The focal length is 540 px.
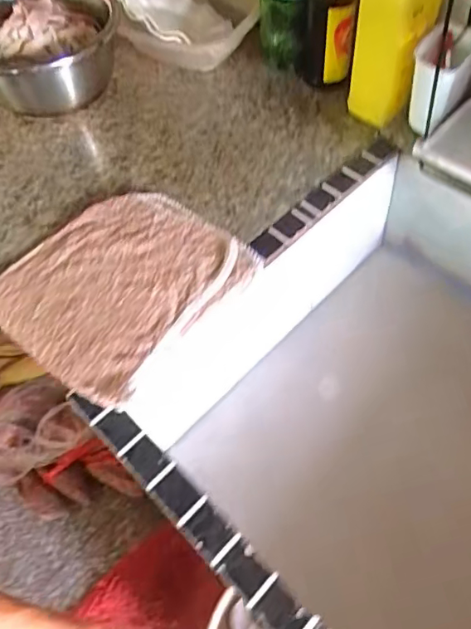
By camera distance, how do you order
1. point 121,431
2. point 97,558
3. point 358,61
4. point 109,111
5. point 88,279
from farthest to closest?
1. point 97,558
2. point 109,111
3. point 358,61
4. point 88,279
5. point 121,431

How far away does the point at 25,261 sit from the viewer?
0.615 meters

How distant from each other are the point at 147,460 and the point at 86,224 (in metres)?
0.285

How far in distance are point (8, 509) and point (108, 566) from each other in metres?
0.240

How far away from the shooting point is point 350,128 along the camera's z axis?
710 millimetres

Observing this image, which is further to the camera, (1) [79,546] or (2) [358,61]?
(1) [79,546]

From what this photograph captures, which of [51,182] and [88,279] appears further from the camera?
[51,182]

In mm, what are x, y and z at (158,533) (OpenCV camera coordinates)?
(-149, 429, 1113)

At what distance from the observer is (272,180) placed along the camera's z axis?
668 mm

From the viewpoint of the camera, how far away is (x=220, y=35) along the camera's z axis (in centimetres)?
79.5

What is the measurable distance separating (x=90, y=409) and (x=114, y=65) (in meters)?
0.530

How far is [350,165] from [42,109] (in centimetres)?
43.1

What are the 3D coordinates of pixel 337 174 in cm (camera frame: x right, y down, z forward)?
(13.0, -18.0, 66.6)

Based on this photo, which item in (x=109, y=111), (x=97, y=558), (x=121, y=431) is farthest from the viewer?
(x=97, y=558)

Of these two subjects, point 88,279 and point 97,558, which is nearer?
point 88,279

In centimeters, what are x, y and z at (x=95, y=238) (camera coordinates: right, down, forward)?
(-15.9, -8.9, 62.3)

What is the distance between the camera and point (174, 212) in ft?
2.105

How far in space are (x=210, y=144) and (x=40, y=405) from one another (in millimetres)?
717

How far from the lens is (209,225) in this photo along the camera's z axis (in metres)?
0.622

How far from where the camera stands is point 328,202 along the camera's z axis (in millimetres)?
638

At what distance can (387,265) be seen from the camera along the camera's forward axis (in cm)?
78.3

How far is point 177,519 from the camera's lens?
47.6 cm

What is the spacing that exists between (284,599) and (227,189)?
1.452 ft
